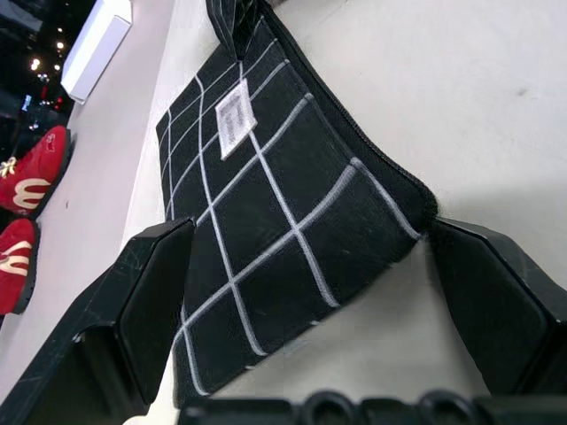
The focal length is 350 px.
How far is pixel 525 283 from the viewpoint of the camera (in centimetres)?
6.5

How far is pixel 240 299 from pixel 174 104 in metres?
0.18

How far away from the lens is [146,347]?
69 millimetres

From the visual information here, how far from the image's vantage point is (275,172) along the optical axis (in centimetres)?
13.5

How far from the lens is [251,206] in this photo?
5.50 inches

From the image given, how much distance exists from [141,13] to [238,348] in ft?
1.85

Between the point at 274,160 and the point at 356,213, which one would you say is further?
the point at 274,160

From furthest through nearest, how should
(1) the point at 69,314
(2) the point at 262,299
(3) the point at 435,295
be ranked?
(2) the point at 262,299 > (3) the point at 435,295 > (1) the point at 69,314

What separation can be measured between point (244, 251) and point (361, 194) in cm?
5.2

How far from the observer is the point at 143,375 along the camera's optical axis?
67mm

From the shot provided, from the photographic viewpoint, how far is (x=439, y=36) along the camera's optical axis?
0.13 m

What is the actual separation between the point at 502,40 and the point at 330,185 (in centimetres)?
7.3

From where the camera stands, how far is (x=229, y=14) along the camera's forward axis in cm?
19.0

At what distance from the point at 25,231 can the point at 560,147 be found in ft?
2.08

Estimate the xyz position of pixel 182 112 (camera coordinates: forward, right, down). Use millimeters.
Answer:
(233, -65, -68)

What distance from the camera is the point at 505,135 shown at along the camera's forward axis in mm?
101

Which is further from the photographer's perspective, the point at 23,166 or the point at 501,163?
the point at 23,166

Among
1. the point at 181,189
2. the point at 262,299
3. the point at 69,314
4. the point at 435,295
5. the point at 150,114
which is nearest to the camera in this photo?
the point at 69,314

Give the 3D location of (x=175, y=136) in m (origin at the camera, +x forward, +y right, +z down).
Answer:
(0.226, -0.067, -0.051)

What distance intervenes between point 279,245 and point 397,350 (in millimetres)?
49

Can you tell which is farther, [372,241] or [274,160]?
[274,160]

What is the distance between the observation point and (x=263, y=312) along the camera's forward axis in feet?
0.39

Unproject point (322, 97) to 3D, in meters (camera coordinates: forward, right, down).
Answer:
(0.132, 0.016, -0.044)
